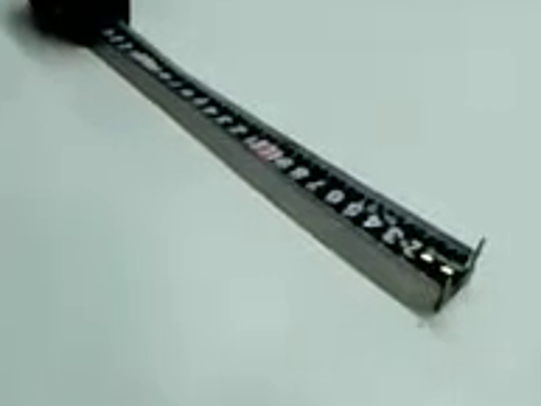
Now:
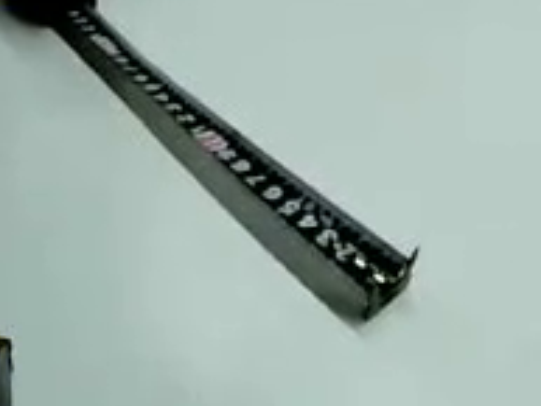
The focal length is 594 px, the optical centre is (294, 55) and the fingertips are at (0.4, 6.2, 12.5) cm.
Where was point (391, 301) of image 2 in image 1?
[458, 292]
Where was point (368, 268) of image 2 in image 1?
[437, 262]
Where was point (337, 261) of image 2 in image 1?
[406, 257]
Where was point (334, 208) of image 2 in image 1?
[398, 208]
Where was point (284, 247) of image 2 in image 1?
[349, 247]
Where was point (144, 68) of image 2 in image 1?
[188, 83]
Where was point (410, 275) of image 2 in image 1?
[475, 267]
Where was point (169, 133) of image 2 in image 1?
[220, 143]
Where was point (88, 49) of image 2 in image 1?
[127, 65]
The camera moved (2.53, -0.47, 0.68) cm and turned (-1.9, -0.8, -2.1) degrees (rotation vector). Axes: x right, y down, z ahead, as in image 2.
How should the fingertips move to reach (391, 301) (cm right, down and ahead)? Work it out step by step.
Match in image 1: (458, 292)
Lens distortion: too large to triangulate
Estimated depth ~ 20.0 cm
Right of the camera ~ 3.5 cm
Down from the camera ~ 8.9 cm
Offset = (right, down, depth) - fingertips = (3.5, 8.9, 20.0) - (0.4, 6.2, 12.5) = (3.1, 2.7, 7.5) cm
Between the fingers? no
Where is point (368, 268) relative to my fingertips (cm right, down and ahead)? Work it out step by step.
Match in image 1: (437, 262)
Lens distortion: large, but it mostly cancels out here
With the camera's turn undone = (437, 262) rotated by (1.9, 0.8, 2.1) degrees = (437, 246)
Disparity in x = 437 - 368 = 69 px
Pixels from centre = 437 - 294 = 143 px
Depth = (focal length * move right - pixels from centre * move ahead) / disparity = (594 * 2.53 - 143 * 0.68) / 69 = (1502.82 - 97.24) / 69 = 1405.58 / 69 = 20.4 cm
Right of the camera ~ 2.7 cm
Down from the camera ~ 7.7 cm
Offset = (right, down, depth) - fingertips = (2.7, 7.7, 20.4) - (0.4, 6.2, 12.5) = (2.3, 1.5, 7.9) cm
Between the fingers? no
